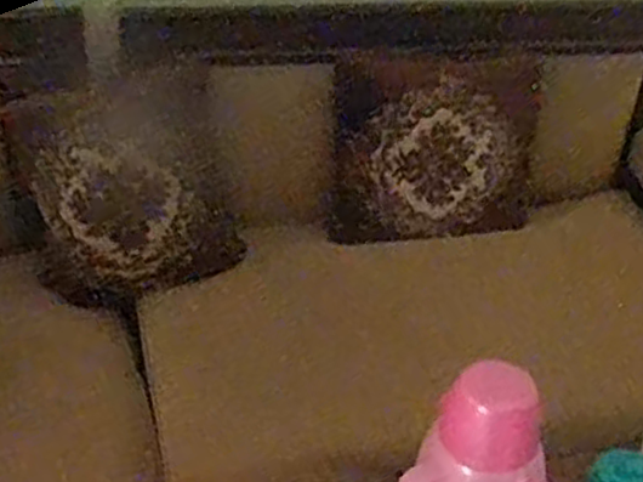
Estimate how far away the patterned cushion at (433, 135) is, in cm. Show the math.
Endpoints: (335, 140), (531, 140)
True span ~ 36.5 cm
Span in the image = 531 - 335 = 196 px
Focal length ~ 870 px
Distance from the camera = focal length * true span / span in the image = 870 * 36.5 / 196 = 162.0 cm
